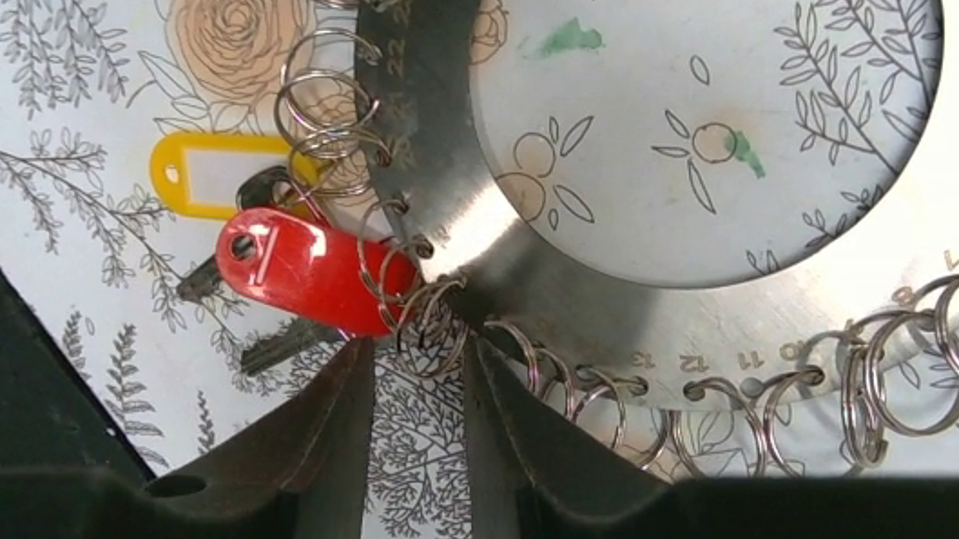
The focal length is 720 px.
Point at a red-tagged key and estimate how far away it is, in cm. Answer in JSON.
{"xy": [290, 264], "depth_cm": 16.6}
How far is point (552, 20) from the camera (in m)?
0.148
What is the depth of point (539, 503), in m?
0.064
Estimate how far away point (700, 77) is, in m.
0.140
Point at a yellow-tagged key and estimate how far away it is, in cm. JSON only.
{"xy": [198, 171], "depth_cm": 18.3}
